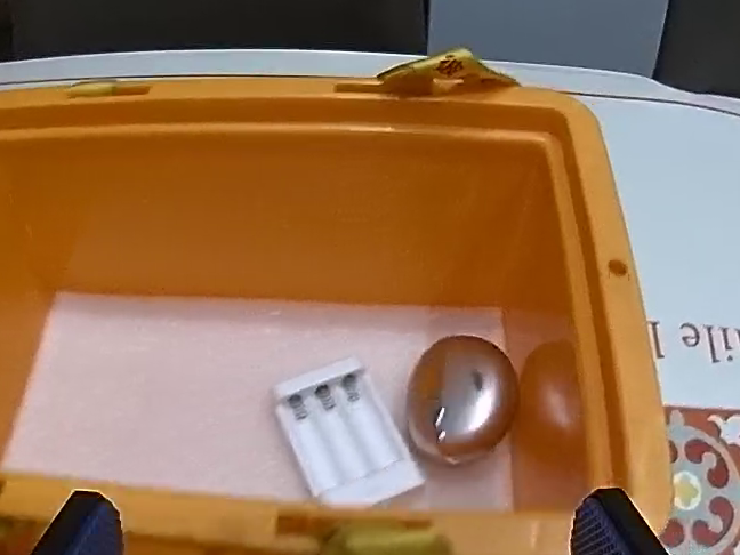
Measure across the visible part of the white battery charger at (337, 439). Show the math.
Actual span ~ 4.9 cm
Endpoints: (296, 461), (389, 414)
Apparent span = sqrt((389 - 296)**2 + (461 - 414)**2) = 104 px
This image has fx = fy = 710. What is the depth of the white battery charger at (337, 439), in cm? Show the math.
Distance = focal length * actual span / apparent span = 710 * 4.9 / 104 = 33.5 cm
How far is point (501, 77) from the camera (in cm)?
27.2
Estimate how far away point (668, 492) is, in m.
0.176
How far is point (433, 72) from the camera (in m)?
0.260
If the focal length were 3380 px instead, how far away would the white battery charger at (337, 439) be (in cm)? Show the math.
Distance = focal length * actual span / apparent span = 3380 * 4.9 / 104 = 159.2 cm
